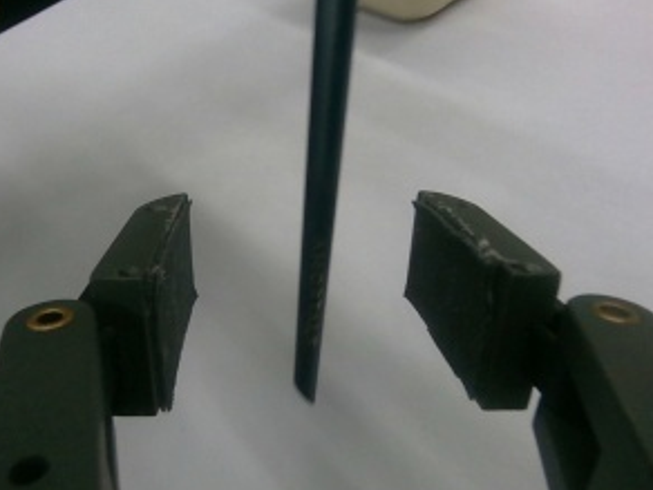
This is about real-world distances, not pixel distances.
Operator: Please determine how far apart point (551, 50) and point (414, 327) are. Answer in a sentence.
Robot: As the crow flies, point (551, 50) to point (414, 327) is 0.172 metres.
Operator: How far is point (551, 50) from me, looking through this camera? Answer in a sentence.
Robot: Point (551, 50) sits 0.256 metres from the camera.
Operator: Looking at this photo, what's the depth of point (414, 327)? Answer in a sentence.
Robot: The depth of point (414, 327) is 0.170 metres.
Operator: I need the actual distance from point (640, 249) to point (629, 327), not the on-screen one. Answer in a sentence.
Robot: Point (629, 327) lies at a distance from point (640, 249) of about 0.123 metres.
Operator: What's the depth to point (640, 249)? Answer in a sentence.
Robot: Point (640, 249) is at a depth of 0.180 metres.
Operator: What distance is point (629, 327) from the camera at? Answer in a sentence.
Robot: Measured from the camera, point (629, 327) is 0.076 metres away.
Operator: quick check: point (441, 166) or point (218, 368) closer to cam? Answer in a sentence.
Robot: Between point (441, 166) and point (218, 368), the one more in the foreground is point (218, 368).
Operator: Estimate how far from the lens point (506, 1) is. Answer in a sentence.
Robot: Along the camera's viewing axis, point (506, 1) is 0.289 metres out.
